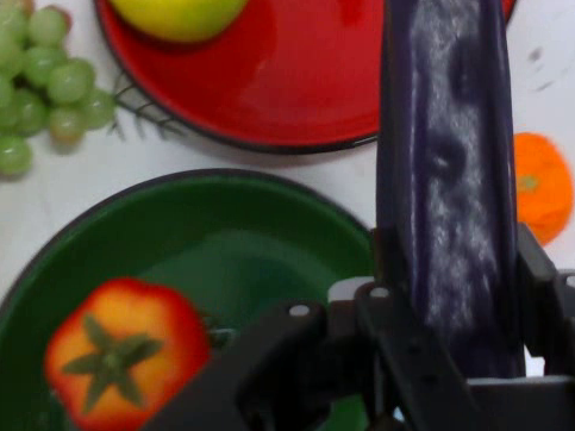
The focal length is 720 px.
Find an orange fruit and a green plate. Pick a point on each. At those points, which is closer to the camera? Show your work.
Orange fruit: at (543, 176), depth ≈ 34.0 cm
Green plate: at (244, 242), depth ≈ 37.7 cm
Depths: 34.0 < 37.7
Answer: orange fruit
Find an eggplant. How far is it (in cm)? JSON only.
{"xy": [445, 201], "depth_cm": 17.3}
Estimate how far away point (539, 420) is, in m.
0.109
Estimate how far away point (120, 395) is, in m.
0.318
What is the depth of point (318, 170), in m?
0.392
